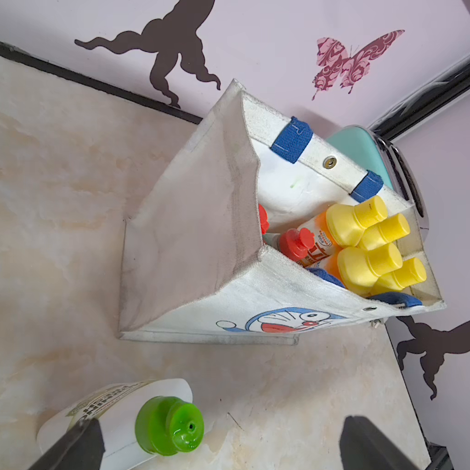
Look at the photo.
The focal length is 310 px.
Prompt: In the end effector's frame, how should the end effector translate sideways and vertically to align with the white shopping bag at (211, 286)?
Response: 0.6 cm to the left and 3.7 cm down.

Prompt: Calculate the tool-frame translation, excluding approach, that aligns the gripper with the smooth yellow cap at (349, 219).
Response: 15.1 cm to the right and 3.1 cm down.

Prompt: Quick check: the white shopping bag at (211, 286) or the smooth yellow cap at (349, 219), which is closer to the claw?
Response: The white shopping bag.

